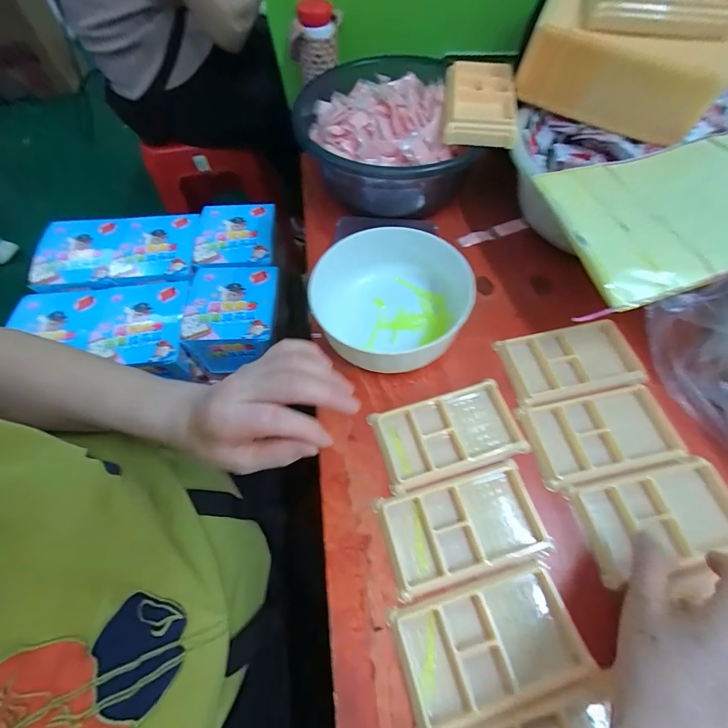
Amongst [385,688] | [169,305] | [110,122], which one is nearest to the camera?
[385,688]

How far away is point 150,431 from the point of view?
0.282 m

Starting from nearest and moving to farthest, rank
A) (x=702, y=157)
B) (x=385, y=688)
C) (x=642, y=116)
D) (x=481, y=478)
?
(x=385, y=688)
(x=481, y=478)
(x=702, y=157)
(x=642, y=116)

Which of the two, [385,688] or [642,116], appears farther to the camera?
[642,116]

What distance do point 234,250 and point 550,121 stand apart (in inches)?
21.13

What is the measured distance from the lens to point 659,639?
0.211 m

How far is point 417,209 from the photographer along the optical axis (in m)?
0.475

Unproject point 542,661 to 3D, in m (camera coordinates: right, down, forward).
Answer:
(0.140, 0.233, 0.276)

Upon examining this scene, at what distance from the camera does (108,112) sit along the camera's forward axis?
938 millimetres

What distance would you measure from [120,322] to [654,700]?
29.55 inches

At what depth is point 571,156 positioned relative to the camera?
450 millimetres

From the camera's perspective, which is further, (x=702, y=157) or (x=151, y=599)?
(x=702, y=157)

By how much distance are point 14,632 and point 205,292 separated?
52.8 centimetres

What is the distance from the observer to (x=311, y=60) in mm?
518

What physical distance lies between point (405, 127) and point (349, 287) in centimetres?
23.2

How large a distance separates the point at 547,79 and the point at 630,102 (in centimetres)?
10.3

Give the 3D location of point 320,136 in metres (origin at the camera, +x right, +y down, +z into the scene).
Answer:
(-0.055, -0.286, 0.443)

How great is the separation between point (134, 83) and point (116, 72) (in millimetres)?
36

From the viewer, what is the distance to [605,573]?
11.52 inches

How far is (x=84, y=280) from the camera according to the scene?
2.134ft

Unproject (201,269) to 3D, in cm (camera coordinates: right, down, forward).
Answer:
(-29.9, -17.4, 64.8)

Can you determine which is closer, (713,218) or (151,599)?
(151,599)

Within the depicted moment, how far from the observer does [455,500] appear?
31.7 centimetres
